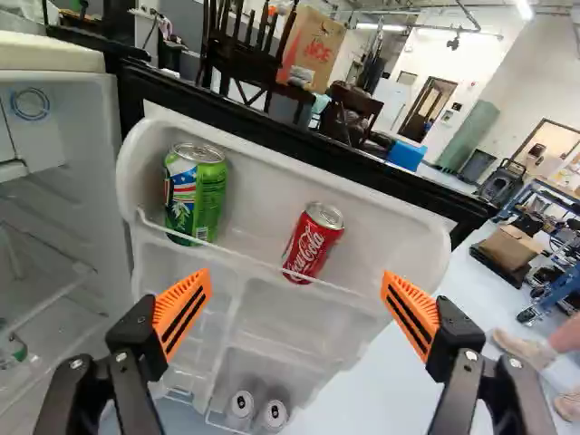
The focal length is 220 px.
(1) After spinning the image a half circle, would the green can near (196, 171) lie left or right of centre?
A) right B) left
Solution: A
(2) Turned a quarter turn clockwise, would the red Coca-Cola can near (319, 228) sit above the green can near (196, 171) in the picture?
A) yes B) no
Solution: B
